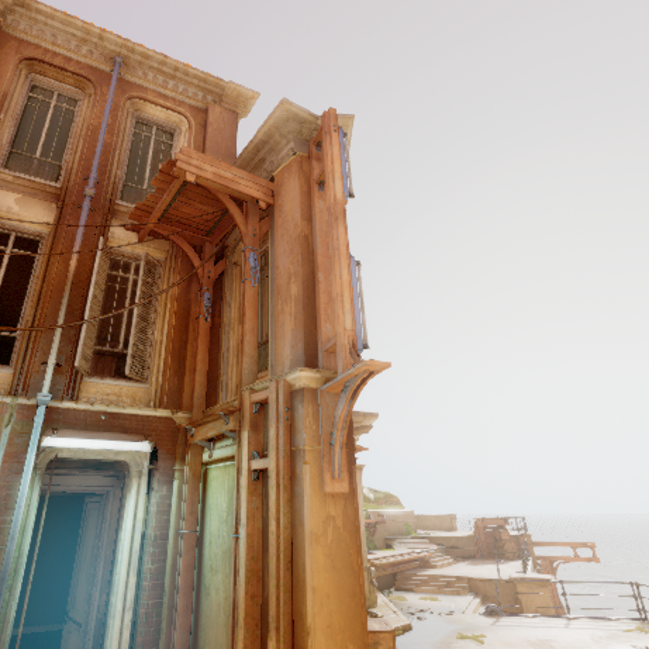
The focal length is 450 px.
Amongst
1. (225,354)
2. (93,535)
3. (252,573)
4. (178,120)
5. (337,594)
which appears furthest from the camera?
(178,120)

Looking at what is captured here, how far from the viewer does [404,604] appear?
18016 mm

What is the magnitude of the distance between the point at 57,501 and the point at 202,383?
859cm

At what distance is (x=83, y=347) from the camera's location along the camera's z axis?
7.45 m

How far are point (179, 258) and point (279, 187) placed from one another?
2.90m

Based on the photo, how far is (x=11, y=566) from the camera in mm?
6099

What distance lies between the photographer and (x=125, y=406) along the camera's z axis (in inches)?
301

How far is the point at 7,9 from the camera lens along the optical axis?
8557mm

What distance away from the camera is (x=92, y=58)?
947 cm

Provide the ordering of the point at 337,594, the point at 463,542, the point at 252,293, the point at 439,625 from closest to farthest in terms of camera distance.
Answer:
the point at 337,594
the point at 252,293
the point at 439,625
the point at 463,542

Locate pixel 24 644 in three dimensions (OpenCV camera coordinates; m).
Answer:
(-8.39, 8.84, 12.41)

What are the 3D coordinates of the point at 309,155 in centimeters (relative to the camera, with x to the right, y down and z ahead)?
(-29, -288, 743)

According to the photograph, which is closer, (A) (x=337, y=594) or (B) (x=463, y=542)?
(A) (x=337, y=594)

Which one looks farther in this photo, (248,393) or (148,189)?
(148,189)

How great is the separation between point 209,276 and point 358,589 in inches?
237

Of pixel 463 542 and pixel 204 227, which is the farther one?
pixel 463 542

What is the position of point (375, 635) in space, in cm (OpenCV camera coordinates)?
(61, 406, 637)

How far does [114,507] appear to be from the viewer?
29.9ft

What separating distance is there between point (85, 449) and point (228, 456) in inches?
97.7

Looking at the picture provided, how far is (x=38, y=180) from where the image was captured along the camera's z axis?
826 cm

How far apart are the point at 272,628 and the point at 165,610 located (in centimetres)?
298

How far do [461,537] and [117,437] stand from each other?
88.0ft

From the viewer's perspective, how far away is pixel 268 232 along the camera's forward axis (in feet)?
28.2
